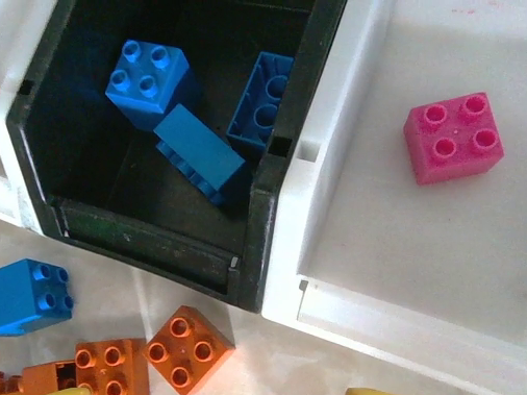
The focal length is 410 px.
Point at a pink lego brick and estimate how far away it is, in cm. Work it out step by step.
Position in the image: (452, 140)
Opposite edges: (443, 101), (462, 176)
Span in pixels = sqrt((462 - 443)^2 + (176 - 101)^2) = 77 px
Physical span: about 3.5 cm
Distance = focal length * physical span / span in pixels = 410 * 3.5 / 77 = 18.6 cm
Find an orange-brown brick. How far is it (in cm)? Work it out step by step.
Position in the image: (189, 348)
Opposite edges: (163, 375), (212, 325)
Span in pixels = sqrt((212 - 163)^2 + (375 - 325)^2) = 70 px
Physical span: about 3.3 cm
Distance = focal length * physical span / span in pixels = 410 * 3.3 / 70 = 19.3 cm
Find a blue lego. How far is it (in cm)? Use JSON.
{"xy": [22, 297], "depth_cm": 20.9}
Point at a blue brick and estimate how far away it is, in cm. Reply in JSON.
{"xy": [251, 125], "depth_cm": 20.5}
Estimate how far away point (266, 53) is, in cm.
20.1
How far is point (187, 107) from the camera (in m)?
0.225
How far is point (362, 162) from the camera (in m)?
0.206
